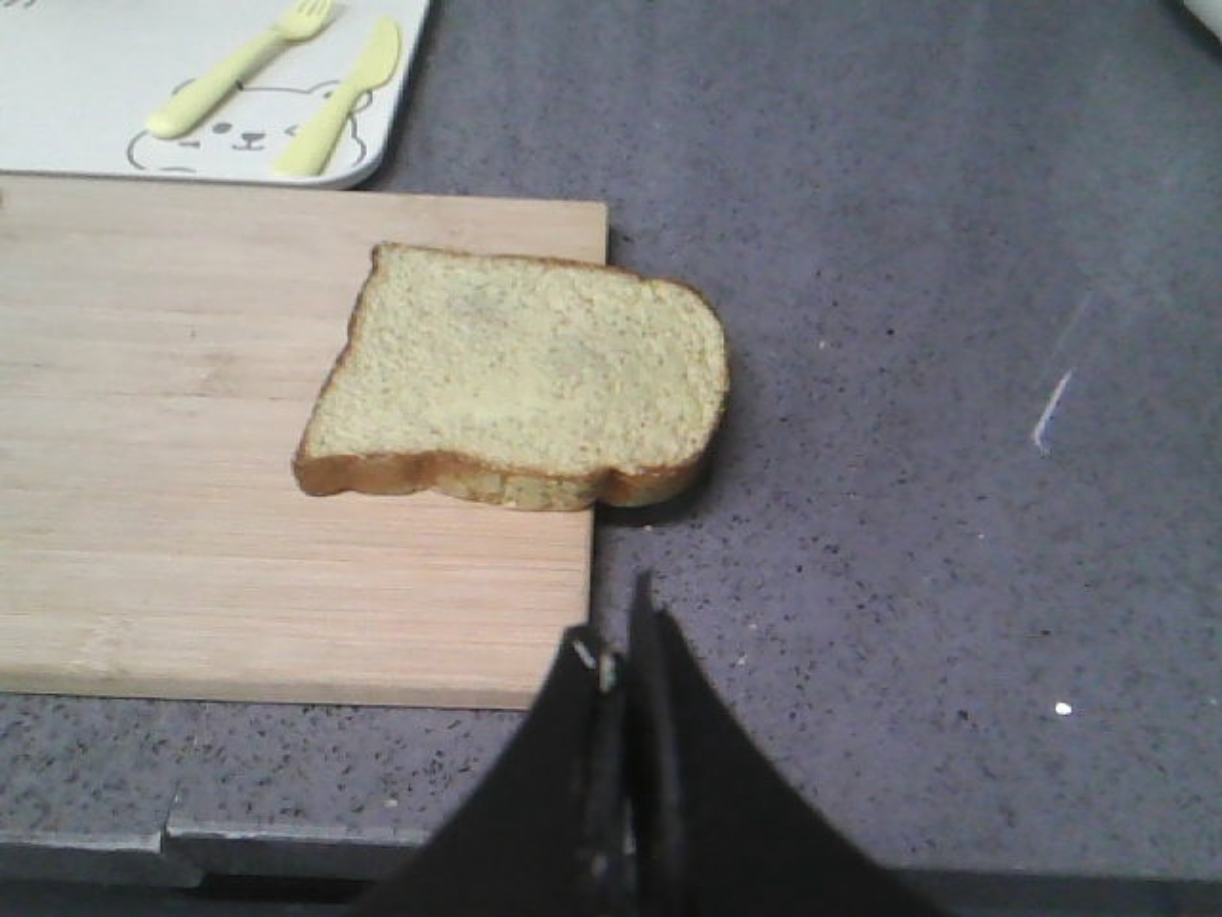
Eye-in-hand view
Question: Width of the top bread slice greater than 10 centimetres?
Answer: yes

Question: In three-dimensional space, how far apart are the top bread slice near (x=527, y=383) and the cutting board near (x=176, y=314)?
Answer: About 15.1 centimetres.

